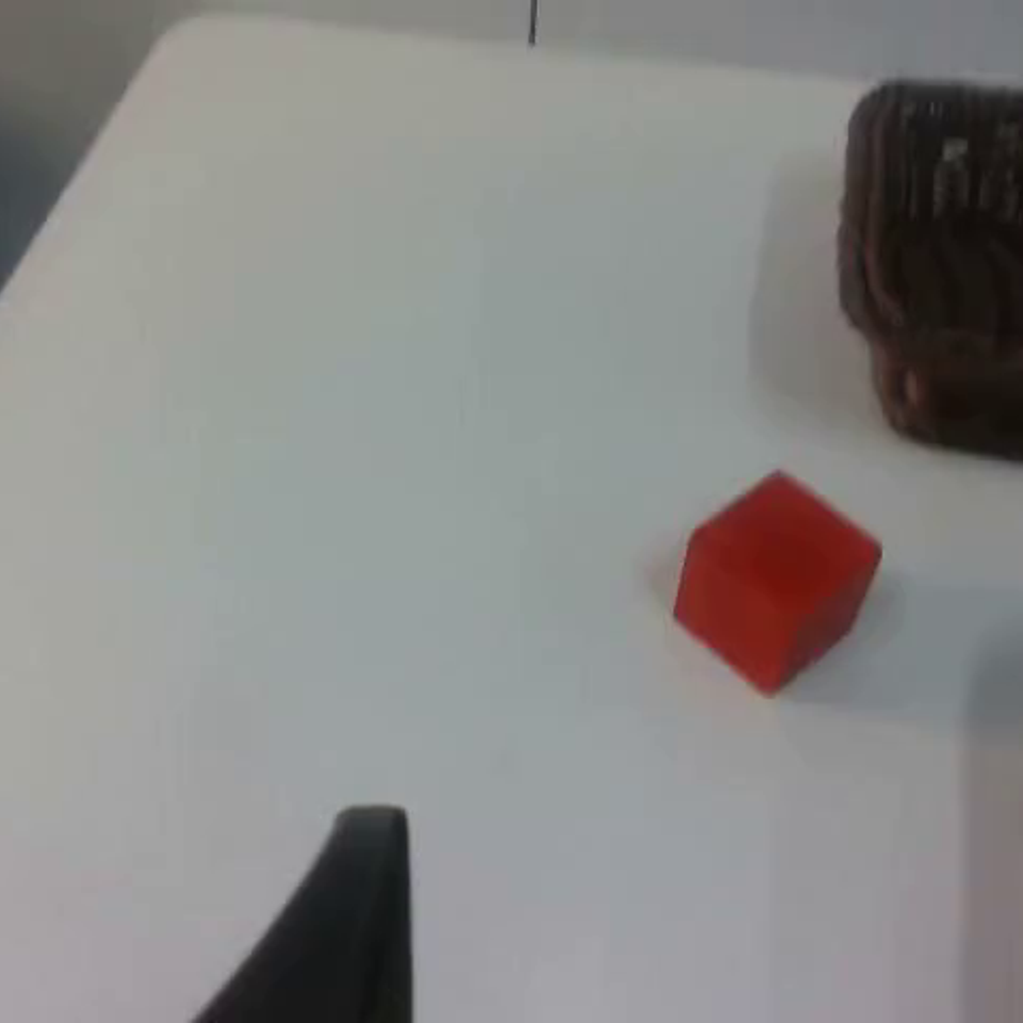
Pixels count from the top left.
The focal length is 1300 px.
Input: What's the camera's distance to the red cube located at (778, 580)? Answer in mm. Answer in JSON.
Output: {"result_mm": 452}
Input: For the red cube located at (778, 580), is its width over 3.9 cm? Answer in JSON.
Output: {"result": true}
